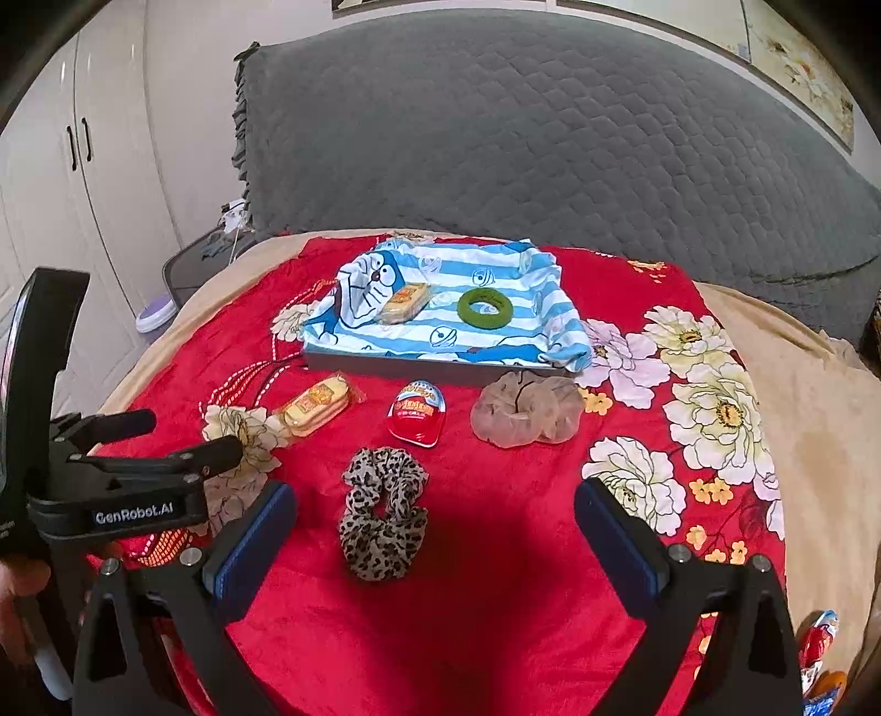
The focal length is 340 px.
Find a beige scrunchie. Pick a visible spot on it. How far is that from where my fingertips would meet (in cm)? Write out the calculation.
Where the fingertips would meet: pixel (441, 477), depth ~ 12.9 cm
Beige scrunchie: pixel (526, 411), depth ~ 28.7 cm
Ahead = object depth - fingertip depth = 28.7 - 12.9 = 15.8 cm
Right of the fingertips ~ 7.5 cm
Down from the fingertips ~ -1.3 cm
Distance = sqrt(ahead**2 + right**2 + down**2) = sqrt(15.8**2 + 7.5**2 + (-1.3)**2) = 17.5 cm
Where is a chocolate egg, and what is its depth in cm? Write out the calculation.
Position in the image: (417, 415)
Edges: (392, 403), (444, 421)
Size in the image = sqrt((444 - 392)**2 + (421 - 403)**2) = 55 px
Physical size ~ 5.1 cm
Depth = focal length * physical size / size in the image = 340 * 5.1 / 55 = 31.5 cm
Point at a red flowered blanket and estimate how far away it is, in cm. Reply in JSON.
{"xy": [468, 634], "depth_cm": 19.1}
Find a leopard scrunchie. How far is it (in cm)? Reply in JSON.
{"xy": [383, 513], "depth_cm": 25.0}
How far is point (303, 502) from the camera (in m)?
0.275
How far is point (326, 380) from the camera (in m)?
0.361
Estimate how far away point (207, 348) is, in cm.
42.8
